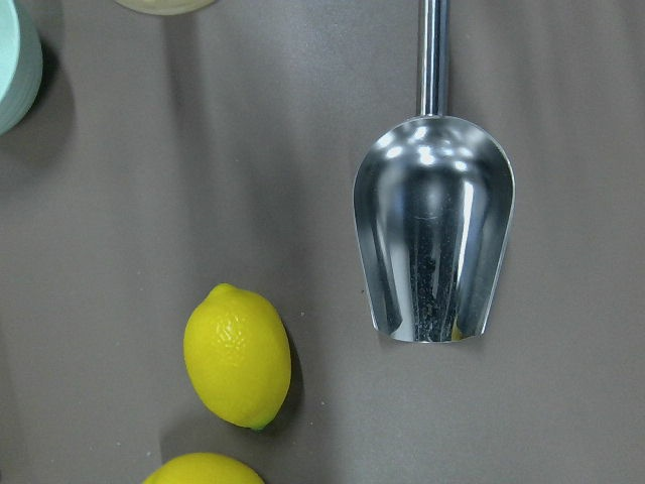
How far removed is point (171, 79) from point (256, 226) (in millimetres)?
127

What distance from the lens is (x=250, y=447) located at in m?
0.335

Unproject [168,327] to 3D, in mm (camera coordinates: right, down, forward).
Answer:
(-114, 64, 343)

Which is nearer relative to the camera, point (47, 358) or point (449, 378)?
point (449, 378)

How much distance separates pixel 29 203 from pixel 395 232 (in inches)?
10.99

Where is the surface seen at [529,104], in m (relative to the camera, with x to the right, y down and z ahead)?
(0.140, -0.093, 0.317)

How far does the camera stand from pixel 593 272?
1.022ft

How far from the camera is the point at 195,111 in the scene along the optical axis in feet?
1.127

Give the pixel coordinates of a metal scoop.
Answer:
(433, 232)

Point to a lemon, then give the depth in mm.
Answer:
(236, 355), 273 mm

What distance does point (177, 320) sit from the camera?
1.123 ft

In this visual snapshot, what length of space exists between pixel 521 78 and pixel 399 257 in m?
0.151

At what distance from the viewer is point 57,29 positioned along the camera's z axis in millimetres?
357

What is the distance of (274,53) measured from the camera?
338mm

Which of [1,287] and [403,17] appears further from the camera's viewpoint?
[1,287]

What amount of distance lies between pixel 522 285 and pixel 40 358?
1.172ft

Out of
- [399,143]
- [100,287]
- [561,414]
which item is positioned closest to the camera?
[399,143]

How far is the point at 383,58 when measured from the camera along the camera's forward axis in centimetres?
32.9

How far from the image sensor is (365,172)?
0.947 feet
